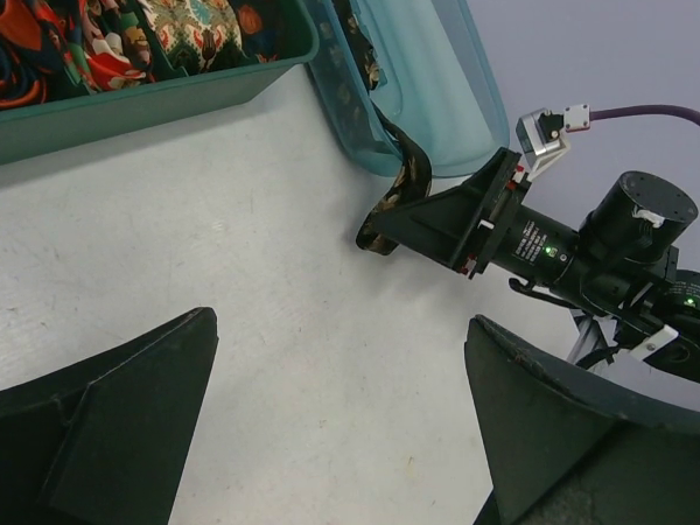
(1) Fingertips to the green tray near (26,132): how far?
Solution: ~19.7 cm
